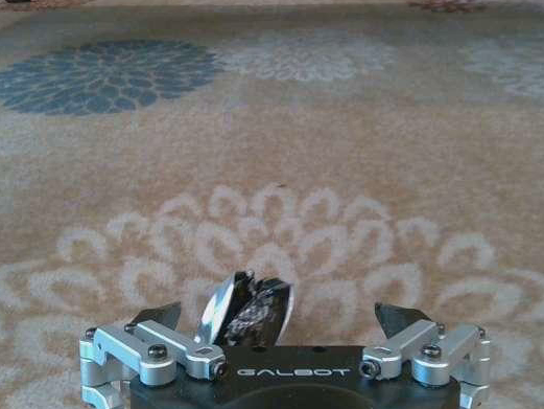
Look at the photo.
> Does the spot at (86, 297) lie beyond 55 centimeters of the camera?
no
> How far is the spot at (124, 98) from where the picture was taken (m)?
about 0.579 meters
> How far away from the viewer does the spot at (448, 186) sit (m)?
about 0.397 meters
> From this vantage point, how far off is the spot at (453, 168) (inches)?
about 16.7 inches
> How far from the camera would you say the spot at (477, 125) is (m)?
about 0.507 meters
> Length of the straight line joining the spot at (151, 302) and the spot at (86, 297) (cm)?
about 4.8 centimeters
